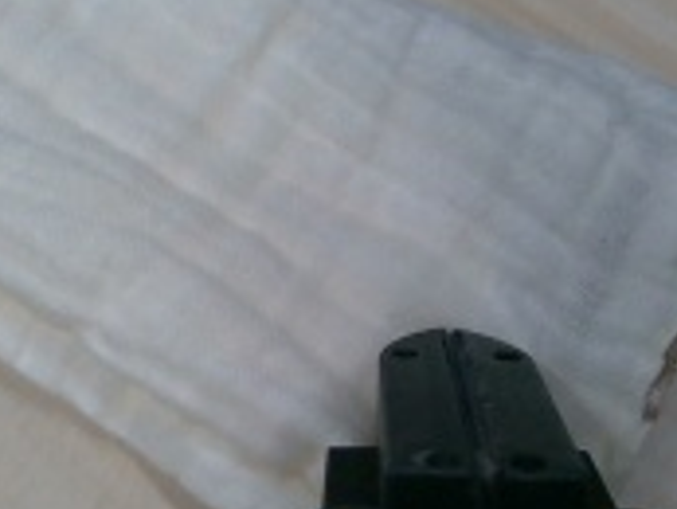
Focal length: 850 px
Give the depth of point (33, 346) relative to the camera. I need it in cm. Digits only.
11.2

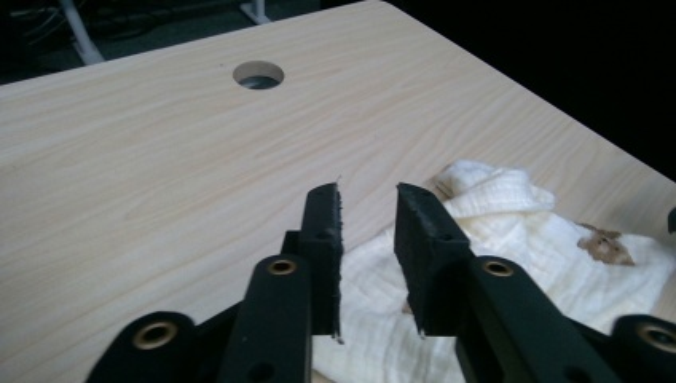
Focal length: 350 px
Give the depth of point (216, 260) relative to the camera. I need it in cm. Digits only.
21.8

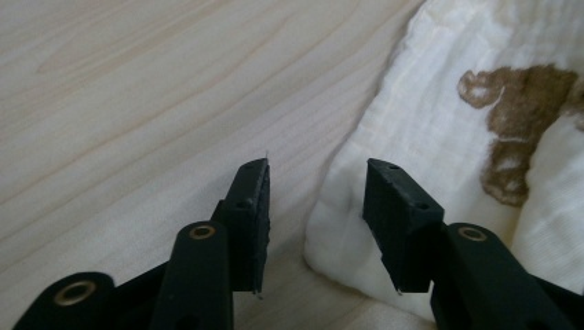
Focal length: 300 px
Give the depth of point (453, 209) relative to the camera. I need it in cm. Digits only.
11.5

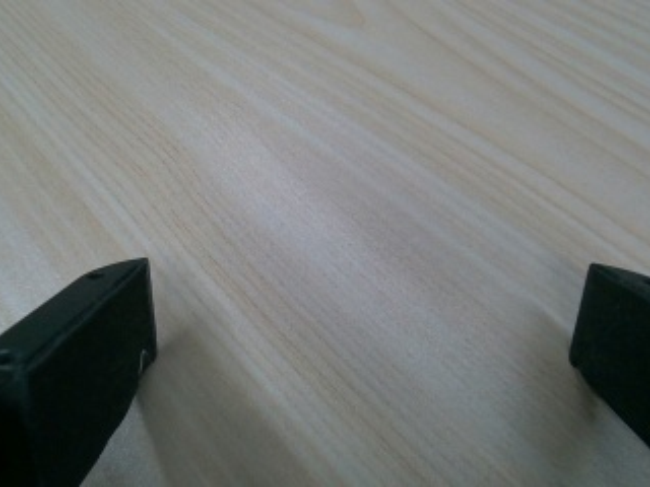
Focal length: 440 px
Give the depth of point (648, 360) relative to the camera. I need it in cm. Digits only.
6.8

